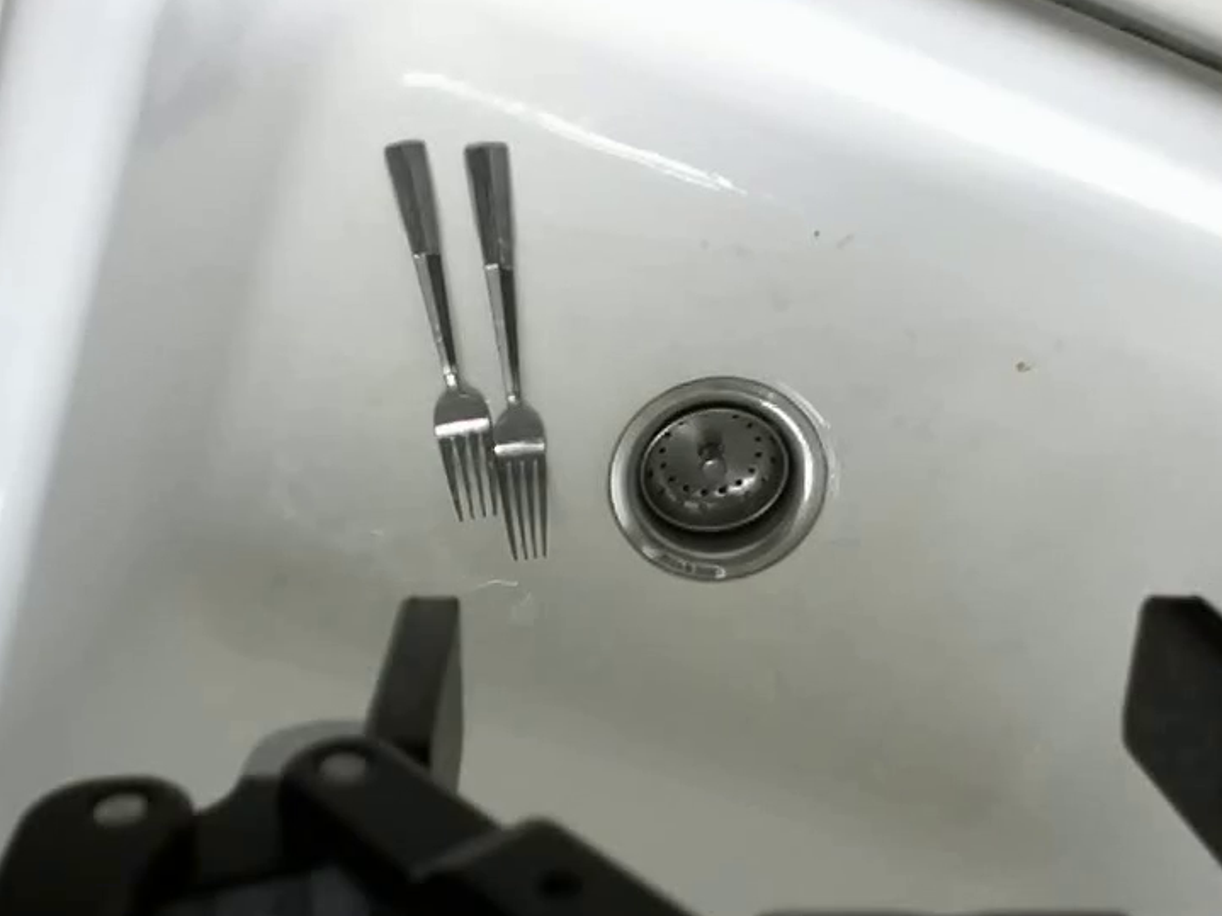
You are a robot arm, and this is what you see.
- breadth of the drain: 11cm
